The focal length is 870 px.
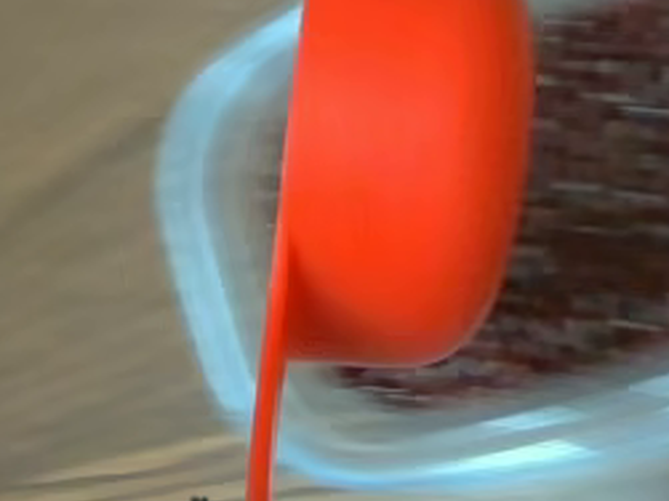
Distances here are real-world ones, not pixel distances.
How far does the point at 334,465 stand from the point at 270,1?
0.511ft

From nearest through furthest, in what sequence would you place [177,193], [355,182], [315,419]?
[355,182], [177,193], [315,419]

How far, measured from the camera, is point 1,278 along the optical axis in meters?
0.341

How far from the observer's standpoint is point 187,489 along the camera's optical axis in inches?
11.96

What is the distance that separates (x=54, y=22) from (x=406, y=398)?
19.7 cm

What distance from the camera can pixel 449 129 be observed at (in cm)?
10.8

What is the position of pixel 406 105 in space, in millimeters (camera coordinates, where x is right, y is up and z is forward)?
(9, 18, 108)

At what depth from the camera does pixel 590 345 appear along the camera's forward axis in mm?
247

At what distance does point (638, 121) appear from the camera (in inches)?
9.51

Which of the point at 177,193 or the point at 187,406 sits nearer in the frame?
the point at 177,193

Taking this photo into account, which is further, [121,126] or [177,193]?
[121,126]

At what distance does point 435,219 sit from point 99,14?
0.823 ft

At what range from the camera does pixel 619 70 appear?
244 millimetres

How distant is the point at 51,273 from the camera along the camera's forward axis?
12.99 inches

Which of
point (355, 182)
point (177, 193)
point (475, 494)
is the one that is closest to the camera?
point (355, 182)

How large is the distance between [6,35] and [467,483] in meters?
0.245

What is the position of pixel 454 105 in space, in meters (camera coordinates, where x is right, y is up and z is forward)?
(0.015, 0.018, 0.108)

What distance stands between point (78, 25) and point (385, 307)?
25.6cm

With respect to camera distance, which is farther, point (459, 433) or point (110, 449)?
point (110, 449)

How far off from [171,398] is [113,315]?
1.54 inches

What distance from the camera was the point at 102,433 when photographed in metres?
0.320

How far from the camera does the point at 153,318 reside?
0.311 m

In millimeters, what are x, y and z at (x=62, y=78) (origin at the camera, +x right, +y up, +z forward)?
(-105, 67, 328)
